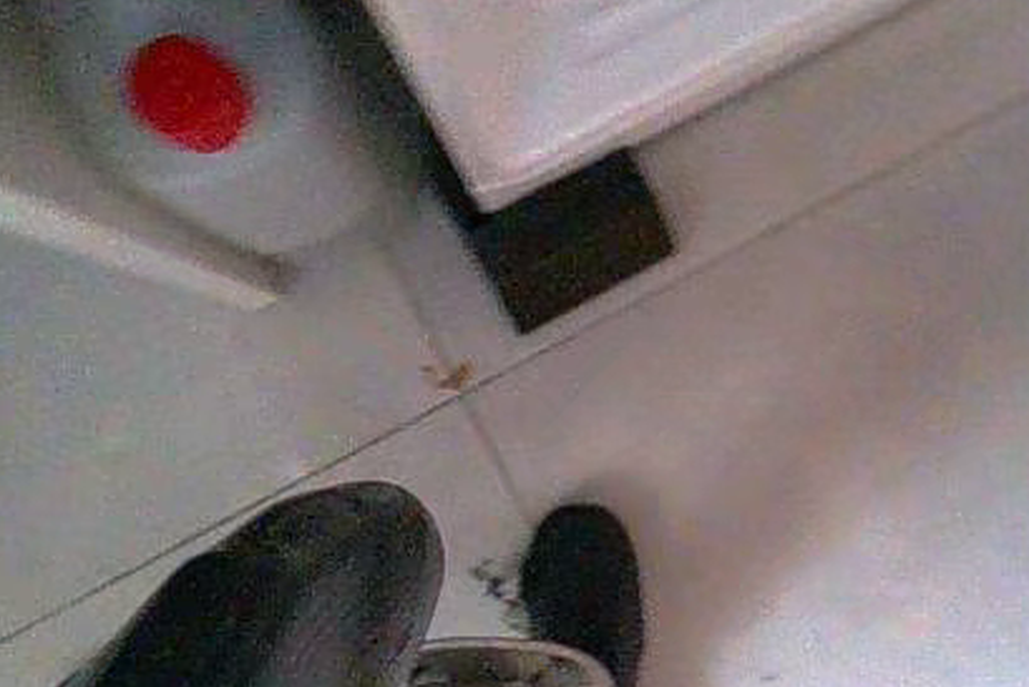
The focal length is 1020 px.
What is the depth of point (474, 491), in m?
0.63
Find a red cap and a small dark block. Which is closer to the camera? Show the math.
Red cap: pixel (197, 84), depth ≈ 37.8 cm
Small dark block: pixel (574, 232), depth ≈ 58.1 cm
Comparison: 37.8 < 58.1
Answer: red cap
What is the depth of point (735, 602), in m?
0.64
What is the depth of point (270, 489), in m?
0.62
